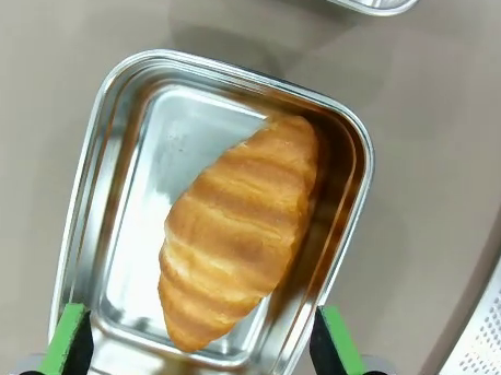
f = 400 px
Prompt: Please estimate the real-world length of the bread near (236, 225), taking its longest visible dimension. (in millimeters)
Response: 115 millimeters

